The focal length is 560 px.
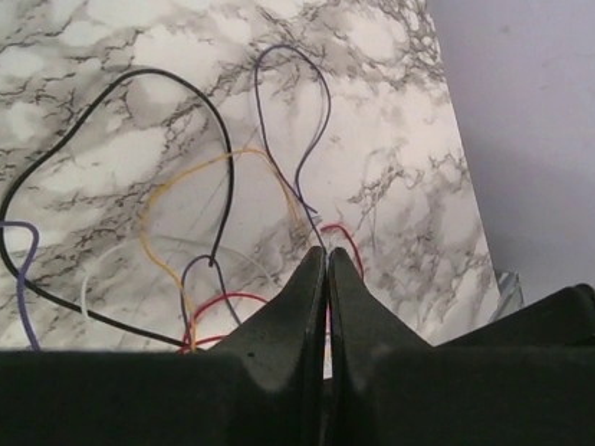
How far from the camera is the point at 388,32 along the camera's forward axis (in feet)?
1.75

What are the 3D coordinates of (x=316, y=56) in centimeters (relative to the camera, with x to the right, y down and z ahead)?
(1.6, -13.1, 43.6)

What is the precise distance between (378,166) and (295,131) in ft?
0.37

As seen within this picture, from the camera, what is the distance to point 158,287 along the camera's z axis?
305mm

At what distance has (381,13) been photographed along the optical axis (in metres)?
0.53

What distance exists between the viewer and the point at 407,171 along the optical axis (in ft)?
1.74

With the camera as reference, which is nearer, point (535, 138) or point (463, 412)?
point (463, 412)

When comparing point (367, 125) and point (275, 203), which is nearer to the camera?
point (275, 203)

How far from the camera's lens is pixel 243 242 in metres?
0.36

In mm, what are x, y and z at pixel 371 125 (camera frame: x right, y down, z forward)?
(66, -86, 490)

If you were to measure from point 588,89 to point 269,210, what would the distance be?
0.46m

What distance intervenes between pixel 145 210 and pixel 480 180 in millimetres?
545

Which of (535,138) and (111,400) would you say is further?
(535,138)

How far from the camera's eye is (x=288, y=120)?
15.79 inches

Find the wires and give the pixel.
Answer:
[74,131]

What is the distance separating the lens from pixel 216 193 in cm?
34.1

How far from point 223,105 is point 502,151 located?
1.544 ft

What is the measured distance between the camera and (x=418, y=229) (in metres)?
0.54
